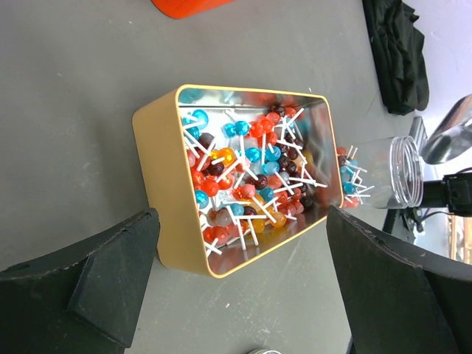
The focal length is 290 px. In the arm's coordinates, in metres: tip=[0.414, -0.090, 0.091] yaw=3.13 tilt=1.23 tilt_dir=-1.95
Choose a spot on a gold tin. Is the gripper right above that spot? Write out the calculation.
Gold tin: pixel (156, 122)
Going straight down, the gripper lands at: (166, 220)
Offset right in the image ≈ -0.030 m
Offset up in the image ≈ 0.056 m
Image right, in the arm's axes = (cos(yaw), sin(yaw)) = (cos(3.13), sin(3.13)) = (-1.000, 0.012)
Image up, in the arm's axes = (-sin(yaw), cos(yaw)) = (-0.012, -1.000)
Move = offset right × image right + offset up × image up = -0.030 × (-1.000, 0.012) + 0.056 × (-0.012, -1.000) = (0.029, -0.056) m
Target = tip + move = (0.414, -0.090) + (0.029, -0.056) = (0.443, -0.146) m
Distance to move = √(0.029² + (-0.056)²) = 0.063 m
Lined up (within 0.02 m)? 0.063 ≥ 0.02, so no
